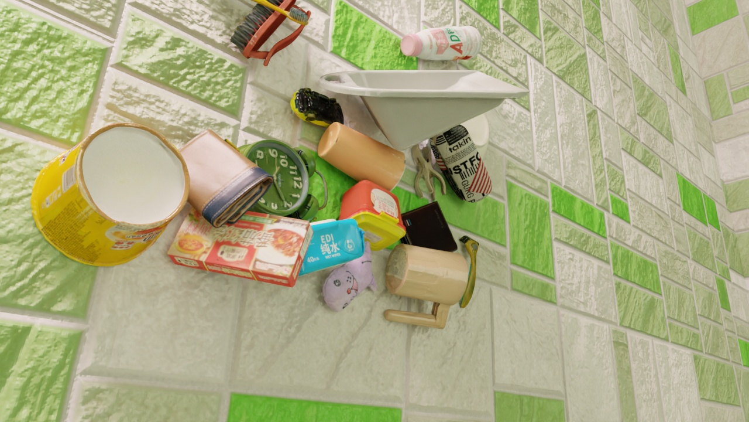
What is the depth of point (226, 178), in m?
0.618
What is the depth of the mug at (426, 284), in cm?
83.5
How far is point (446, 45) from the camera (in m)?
1.030
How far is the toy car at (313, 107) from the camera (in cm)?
82.1
